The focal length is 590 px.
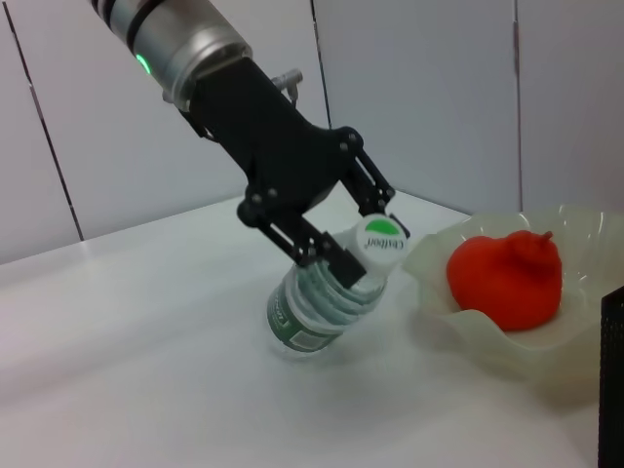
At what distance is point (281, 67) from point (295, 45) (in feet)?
0.129

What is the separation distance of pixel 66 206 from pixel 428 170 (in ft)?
1.604

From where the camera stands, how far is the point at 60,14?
2.424 feet

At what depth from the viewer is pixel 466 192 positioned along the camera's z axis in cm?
68.7

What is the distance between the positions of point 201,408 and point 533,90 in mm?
406

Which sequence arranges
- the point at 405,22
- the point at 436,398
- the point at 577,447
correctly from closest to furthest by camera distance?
the point at 577,447
the point at 436,398
the point at 405,22

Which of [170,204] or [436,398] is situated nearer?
[436,398]

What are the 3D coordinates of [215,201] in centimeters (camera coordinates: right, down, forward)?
(-15.7, -5.2, 90.0)

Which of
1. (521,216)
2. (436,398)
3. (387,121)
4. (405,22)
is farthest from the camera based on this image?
(387,121)

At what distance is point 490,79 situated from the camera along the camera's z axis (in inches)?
23.59

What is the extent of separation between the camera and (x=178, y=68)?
13.35 inches

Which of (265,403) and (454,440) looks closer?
(454,440)

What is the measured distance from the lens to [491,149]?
2.060ft

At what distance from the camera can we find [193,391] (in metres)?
0.448

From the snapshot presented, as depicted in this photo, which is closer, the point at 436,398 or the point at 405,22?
the point at 436,398

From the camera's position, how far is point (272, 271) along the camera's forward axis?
631 mm

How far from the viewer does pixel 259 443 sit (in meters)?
0.385

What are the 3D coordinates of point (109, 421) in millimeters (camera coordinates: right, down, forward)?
(-151, 135, 430)

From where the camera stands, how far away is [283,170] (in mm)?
328

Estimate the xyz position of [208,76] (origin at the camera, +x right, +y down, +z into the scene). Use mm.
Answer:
(-63, -91, 340)

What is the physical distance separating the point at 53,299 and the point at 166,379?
0.246 m

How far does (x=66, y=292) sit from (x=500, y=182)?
1.601 ft

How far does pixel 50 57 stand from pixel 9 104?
0.079m
